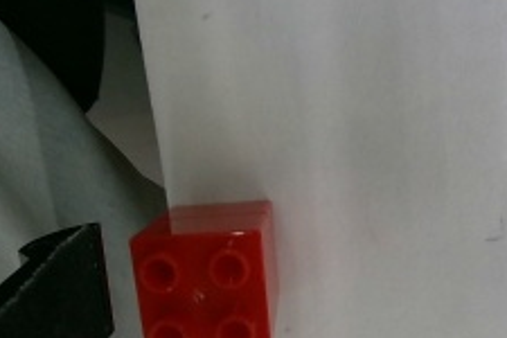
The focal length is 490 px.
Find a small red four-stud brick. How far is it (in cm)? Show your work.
Location: (206, 291)
Endpoints: (135, 283), (272, 277)
Span in the image = √((272 - 135)² + (283 - 277)²) = 137 px
Real span ≈ 3.3 cm
Depth = focal length × real span / span in the image = 490 × 3.3 / 137 = 11.8 cm
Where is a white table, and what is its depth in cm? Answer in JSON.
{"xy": [481, 122], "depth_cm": 15.0}
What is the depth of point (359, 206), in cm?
15.5
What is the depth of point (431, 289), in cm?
16.1
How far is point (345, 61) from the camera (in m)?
0.146
